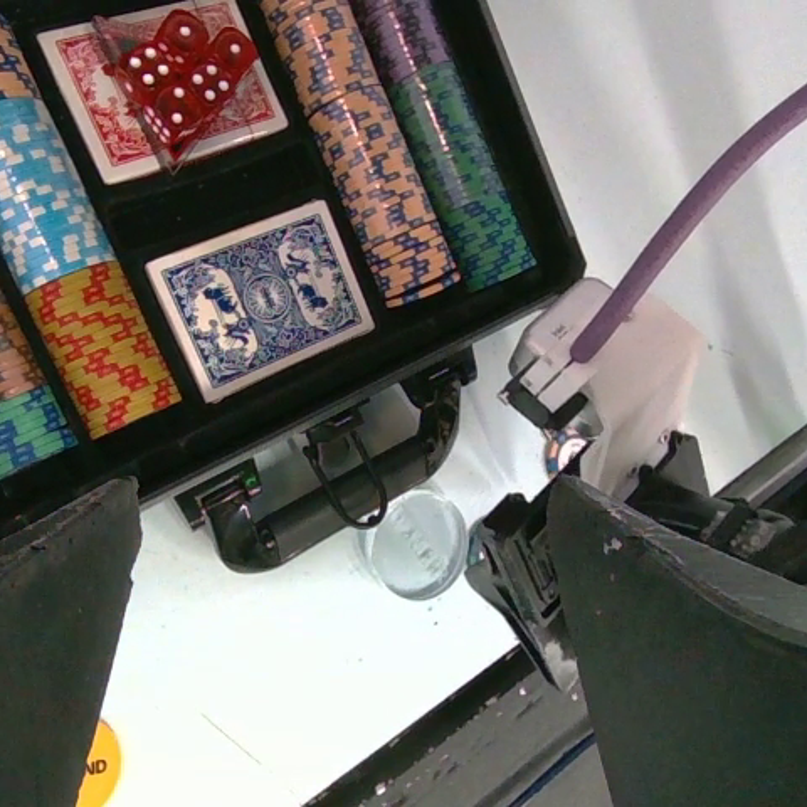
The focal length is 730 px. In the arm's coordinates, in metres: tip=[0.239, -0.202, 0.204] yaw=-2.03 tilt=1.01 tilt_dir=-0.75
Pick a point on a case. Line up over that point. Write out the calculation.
Case: at (167, 210)
Where the gripper would land: (189, 479)
Gap right in the picture ≈ -0.005 m
Gap up in the picture ≈ 0.116 m
Picture right, in the arm's axes = (cos(yaw), sin(yaw)) = (cos(-2.03), sin(-2.03)) = (-0.443, -0.896)
Picture up, in the arm's axes = (-sin(yaw), cos(yaw)) = (0.896, -0.443)
Move = gap right × picture right + gap up × picture up = -0.005 × (-0.443, -0.896) + 0.116 × (0.896, -0.443) = (0.106, -0.047) m
Target = tip + move = (0.239, -0.202) + (0.106, -0.047) = (0.345, -0.249) m
Distance to move = √(0.106² + (-0.047)²) = 0.116 m
Lined up to begin with (within 0.02 m)? 0.116 ≥ 0.02, so no
